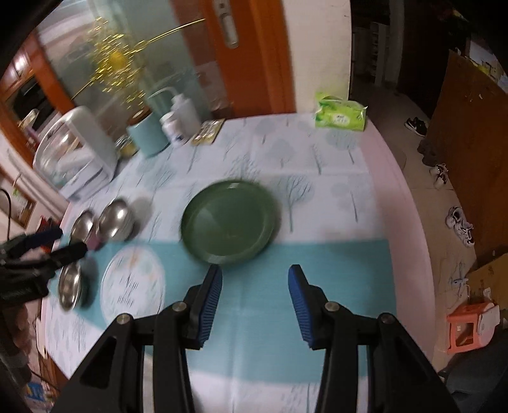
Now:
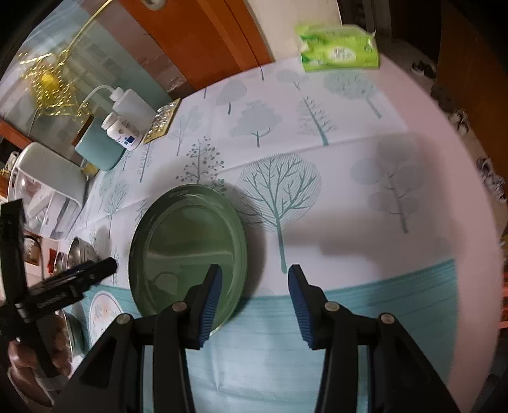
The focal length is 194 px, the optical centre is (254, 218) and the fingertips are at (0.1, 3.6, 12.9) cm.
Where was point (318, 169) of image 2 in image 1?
[313, 186]
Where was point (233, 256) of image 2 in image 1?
[262, 225]
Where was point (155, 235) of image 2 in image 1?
[206, 207]
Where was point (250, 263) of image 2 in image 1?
[273, 228]
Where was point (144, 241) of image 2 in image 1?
[197, 210]
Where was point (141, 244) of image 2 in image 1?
[195, 211]
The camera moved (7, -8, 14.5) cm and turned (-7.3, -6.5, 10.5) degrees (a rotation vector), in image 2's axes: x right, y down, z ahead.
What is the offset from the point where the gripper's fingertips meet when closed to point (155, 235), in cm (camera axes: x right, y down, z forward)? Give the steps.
Match in image 1: (206, 207)
Lens distortion: too large to triangulate
Estimated depth ≈ 22.9 cm
Right of the camera ≈ -13.0 cm
Down from the camera ≈ 2.1 cm
Offset = (right, down, depth) - fingertips = (-13.0, 2.1, 22.9) - (0.1, 3.6, 12.9) = (-13.1, -1.5, 10.0) cm
Between the fingers? no
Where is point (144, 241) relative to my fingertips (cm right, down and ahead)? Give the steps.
Match in image 1: (197, 210)
Lens distortion: too large to triangulate
Estimated depth ≈ 22.9 cm
Right of the camera ≈ -14.8 cm
Down from the camera ≈ 3.0 cm
Offset = (right, down, depth) - fingertips = (-14.8, 3.0, 22.9) - (0.1, 3.6, 12.9) = (-14.9, -0.6, 10.0) cm
Between the fingers? no
